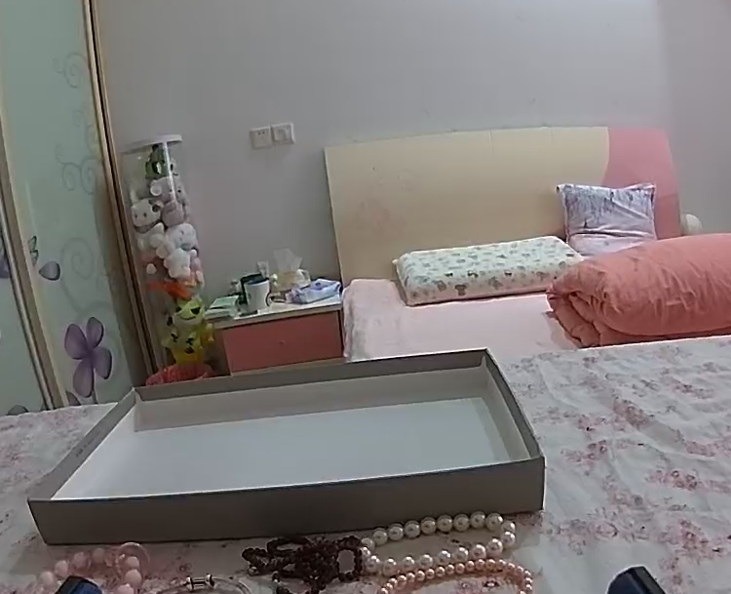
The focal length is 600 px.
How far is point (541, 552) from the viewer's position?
0.938 ft

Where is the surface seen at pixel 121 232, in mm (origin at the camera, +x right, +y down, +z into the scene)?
(-1018, -299, 2388)

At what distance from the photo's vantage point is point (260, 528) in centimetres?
32.7

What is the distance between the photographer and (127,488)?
405 mm

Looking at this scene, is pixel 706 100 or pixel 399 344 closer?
pixel 399 344

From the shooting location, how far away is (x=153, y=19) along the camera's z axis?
7.460ft

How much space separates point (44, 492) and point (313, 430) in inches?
8.53

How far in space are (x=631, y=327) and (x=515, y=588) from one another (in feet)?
3.678

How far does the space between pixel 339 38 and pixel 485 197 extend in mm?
886

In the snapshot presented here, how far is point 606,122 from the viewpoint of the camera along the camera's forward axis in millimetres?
2405

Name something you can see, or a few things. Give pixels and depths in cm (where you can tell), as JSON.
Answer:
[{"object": "shallow grey tray", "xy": [282, 499], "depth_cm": 32.1}, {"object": "dark red bead string", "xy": [306, 563]}]

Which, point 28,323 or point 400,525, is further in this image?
point 28,323

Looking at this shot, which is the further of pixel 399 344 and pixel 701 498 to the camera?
pixel 399 344

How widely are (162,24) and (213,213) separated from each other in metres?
0.872

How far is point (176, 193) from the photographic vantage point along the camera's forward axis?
7.370 feet

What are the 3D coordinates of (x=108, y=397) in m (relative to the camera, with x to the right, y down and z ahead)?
(-0.946, 0.343, 2.052)

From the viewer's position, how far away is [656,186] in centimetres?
237.4

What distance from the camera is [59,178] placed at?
190.9cm
